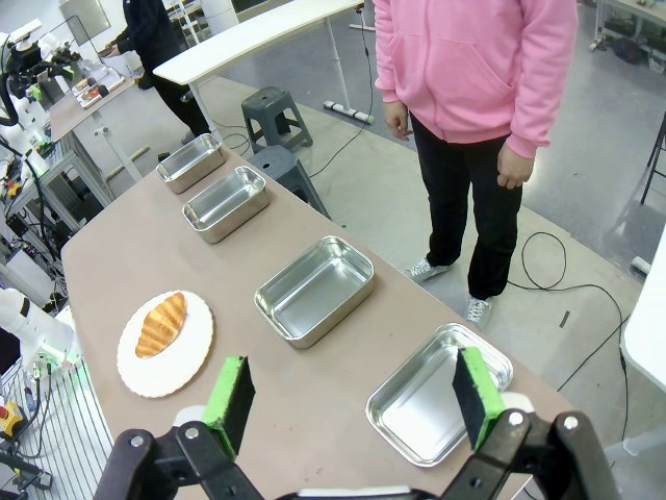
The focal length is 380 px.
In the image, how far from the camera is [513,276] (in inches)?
60.43

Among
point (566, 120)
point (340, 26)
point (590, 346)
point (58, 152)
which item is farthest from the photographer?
point (340, 26)

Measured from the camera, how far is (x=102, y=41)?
13.296 ft

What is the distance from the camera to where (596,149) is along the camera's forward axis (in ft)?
6.132

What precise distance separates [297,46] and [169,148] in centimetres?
197.0

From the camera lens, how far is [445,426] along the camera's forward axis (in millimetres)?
469

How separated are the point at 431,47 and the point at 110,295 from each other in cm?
91.0

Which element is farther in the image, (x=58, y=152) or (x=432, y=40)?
(x=58, y=152)

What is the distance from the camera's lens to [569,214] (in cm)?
165.7

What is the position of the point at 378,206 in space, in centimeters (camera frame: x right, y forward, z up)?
(24.1, 202.3, 27.4)

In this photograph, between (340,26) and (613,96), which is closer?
(613,96)

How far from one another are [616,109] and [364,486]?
2.943 meters

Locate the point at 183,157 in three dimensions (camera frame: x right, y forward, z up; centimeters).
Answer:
(-43.1, 100.0, 28.5)

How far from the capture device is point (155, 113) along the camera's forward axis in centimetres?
356.2

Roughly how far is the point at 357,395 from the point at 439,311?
184 millimetres

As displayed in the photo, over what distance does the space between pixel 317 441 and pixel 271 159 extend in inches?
57.45

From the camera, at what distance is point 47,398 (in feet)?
2.594

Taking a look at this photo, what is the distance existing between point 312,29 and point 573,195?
3.723 metres

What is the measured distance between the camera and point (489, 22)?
1.902 ft

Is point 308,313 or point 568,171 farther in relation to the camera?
point 568,171

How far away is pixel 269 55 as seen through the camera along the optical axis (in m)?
3.863

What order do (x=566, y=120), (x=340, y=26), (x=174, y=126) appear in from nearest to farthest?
(x=566, y=120) → (x=174, y=126) → (x=340, y=26)

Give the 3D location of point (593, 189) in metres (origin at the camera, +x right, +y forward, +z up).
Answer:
(1.429, 1.706, 0.375)
